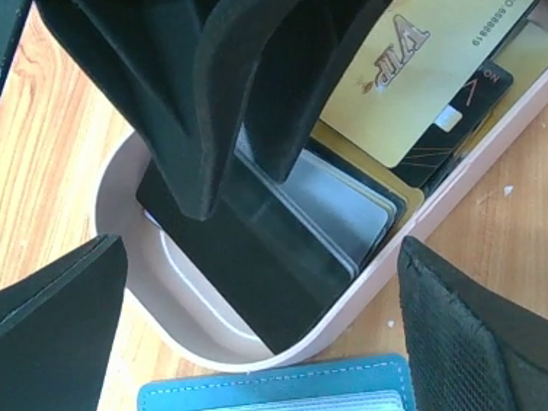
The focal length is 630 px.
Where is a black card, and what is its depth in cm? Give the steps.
Location: (487, 84)
Edges: (405, 182), (502, 68)
Size in the image = √((502 − 405)² + (182 − 68)²) = 150 px
Physical size ≈ 5.3 cm
Distance = focal length × physical size / size in the image = 630 × 5.3 / 150 = 22.3 cm
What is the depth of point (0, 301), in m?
0.10
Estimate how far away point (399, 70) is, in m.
0.23
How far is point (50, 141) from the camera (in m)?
0.29
